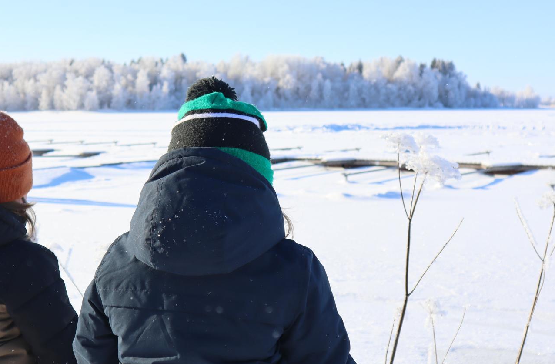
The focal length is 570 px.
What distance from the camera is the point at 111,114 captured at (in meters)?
55.9

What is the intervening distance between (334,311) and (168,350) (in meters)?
0.39

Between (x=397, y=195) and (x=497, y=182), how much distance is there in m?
3.06

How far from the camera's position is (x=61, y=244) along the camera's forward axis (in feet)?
20.2

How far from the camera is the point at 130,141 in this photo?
23176 millimetres

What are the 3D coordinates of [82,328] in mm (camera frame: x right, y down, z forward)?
(-498, 376, 1424)

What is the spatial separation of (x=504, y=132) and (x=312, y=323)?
94.9 ft

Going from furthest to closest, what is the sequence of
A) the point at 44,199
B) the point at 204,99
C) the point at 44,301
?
the point at 44,199 > the point at 44,301 > the point at 204,99

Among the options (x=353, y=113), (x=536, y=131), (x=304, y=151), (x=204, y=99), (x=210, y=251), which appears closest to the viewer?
(x=210, y=251)

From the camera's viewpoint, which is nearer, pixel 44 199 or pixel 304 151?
pixel 44 199

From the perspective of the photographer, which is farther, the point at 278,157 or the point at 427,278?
the point at 278,157

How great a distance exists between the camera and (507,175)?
13.0m

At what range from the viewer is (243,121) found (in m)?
1.42

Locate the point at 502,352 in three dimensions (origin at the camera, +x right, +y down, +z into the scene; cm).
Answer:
(144, 110, 383)

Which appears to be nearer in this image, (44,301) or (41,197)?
(44,301)

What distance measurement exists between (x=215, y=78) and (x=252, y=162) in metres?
0.29

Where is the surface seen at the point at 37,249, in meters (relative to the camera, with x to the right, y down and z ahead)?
(-0.81, 0.23, 1.86)

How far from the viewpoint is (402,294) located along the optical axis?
17.2 feet

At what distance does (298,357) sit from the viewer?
1.32m

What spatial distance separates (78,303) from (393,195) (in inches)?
272

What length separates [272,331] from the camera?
4.15 ft

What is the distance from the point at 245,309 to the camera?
4.05 feet

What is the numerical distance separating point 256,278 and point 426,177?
788 mm
